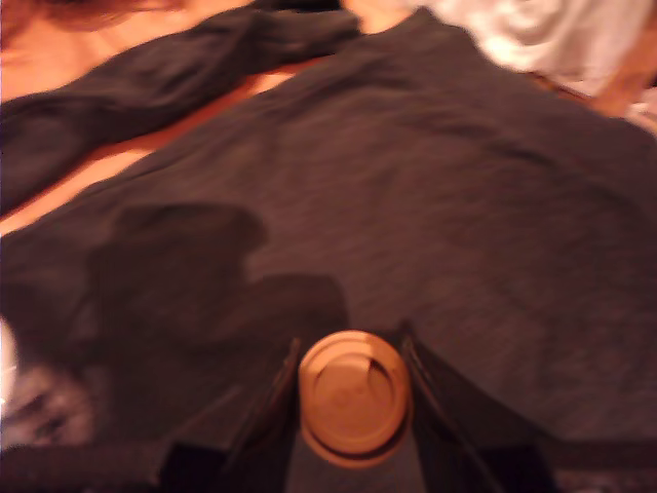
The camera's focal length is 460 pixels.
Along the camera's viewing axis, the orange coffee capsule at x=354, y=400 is 102 millimeters out.
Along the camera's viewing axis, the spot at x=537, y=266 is 280 millimeters out.
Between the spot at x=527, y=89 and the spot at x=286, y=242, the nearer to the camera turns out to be the spot at x=286, y=242.
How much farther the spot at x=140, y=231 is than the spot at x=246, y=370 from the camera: 48 millimeters.
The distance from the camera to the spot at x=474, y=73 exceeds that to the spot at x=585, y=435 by 133 millimeters.
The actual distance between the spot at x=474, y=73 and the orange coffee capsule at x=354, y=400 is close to 333 millimeters.
